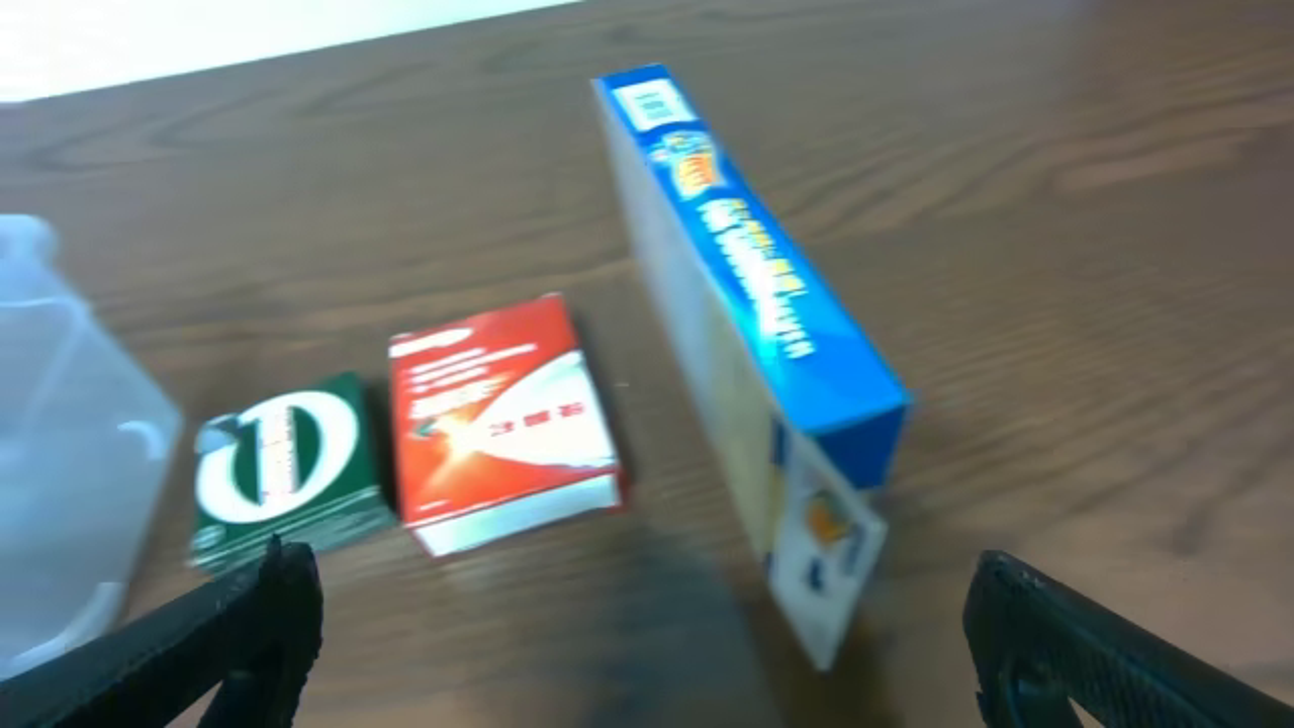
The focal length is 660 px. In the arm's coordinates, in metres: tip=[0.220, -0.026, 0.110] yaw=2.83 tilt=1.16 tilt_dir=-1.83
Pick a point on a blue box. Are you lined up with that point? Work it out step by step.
Blue box: pixel (759, 322)
Going straight down, the gripper lands: below the image
Error right in the image ~ 0.025 m
Error up in the image ~ 0.072 m
Image right, in the arm's axes = (cos(yaw), sin(yaw)) = (cos(2.83), sin(2.83)) = (-0.952, 0.307)
Image up, in the arm's axes = (-sin(yaw), cos(yaw)) = (-0.307, -0.952)
Move = error right * image right + error up * image up = 0.025 * (-0.952, 0.307) + 0.072 * (-0.307, -0.952) = (-0.046, -0.061) m
Target = tip + move = (0.220, -0.026) + (-0.046, -0.061) = (0.174, -0.087) m
Distance to move = sqrt((-0.046)**2 + (-0.061)**2) = 0.076 m
Lined up (within 0.02 m)? 0.076 >= 0.02, so no
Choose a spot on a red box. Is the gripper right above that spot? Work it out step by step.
Red box: pixel (498, 421)
Going straight down, the gripper lands: below the image
Error right in the image ~ -0.063 m
Error up in the image ~ 0.102 m
Image right, in the arm's axes = (cos(yaw), sin(yaw)) = (cos(2.83), sin(2.83)) = (-0.952, 0.307)
Image up, in the arm's axes = (-sin(yaw), cos(yaw)) = (-0.307, -0.952)
Move = error right * image right + error up * image up = -0.063 * (-0.952, 0.307) + 0.102 * (-0.307, -0.952) = (0.029, -0.116) m
Target = tip + move = (0.220, -0.026) + (0.029, -0.116) = (0.249, -0.142) m
Distance to move = sqrt(0.029**2 + (-0.116)**2) = 0.120 m
Lined up (within 0.02 m)? 0.120 >= 0.02, so no
